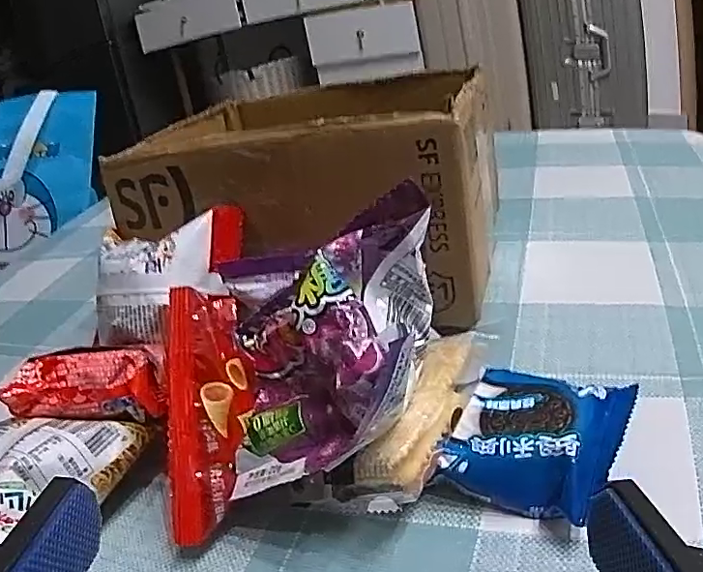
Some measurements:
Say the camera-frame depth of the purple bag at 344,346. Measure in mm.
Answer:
166
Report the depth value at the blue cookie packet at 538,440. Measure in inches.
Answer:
6.9
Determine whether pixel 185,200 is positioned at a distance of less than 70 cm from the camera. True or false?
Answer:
true
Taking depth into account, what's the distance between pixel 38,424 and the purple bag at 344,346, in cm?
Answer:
12.1
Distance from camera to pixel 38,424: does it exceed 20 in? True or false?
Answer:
false
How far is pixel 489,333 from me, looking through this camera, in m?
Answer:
0.277
